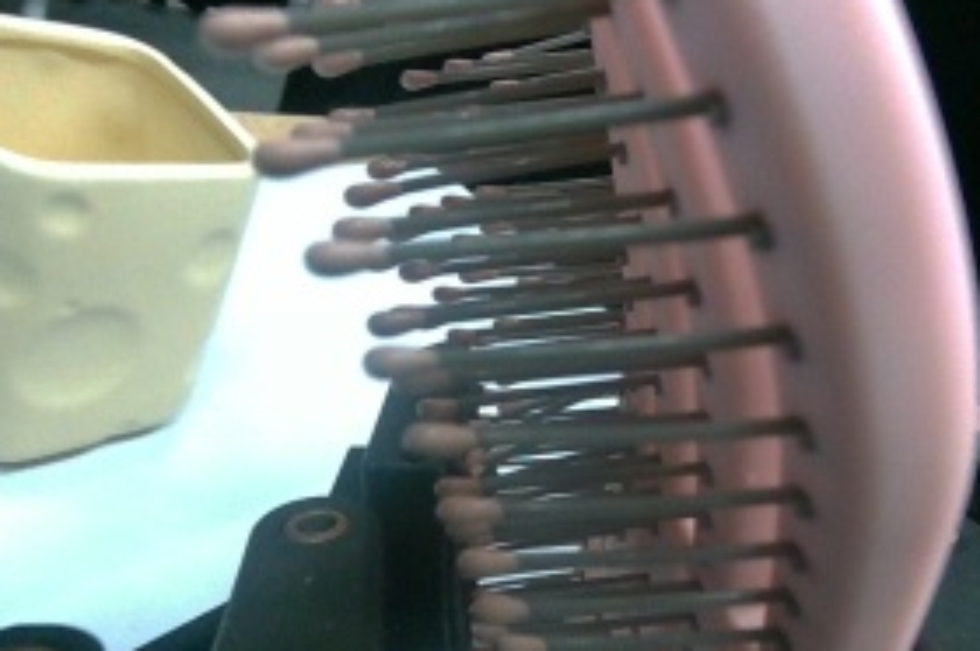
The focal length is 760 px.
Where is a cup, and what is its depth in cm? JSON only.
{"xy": [64, 180], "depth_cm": 18.2}
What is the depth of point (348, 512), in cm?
7.6
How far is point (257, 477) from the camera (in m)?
0.284
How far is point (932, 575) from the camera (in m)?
0.059
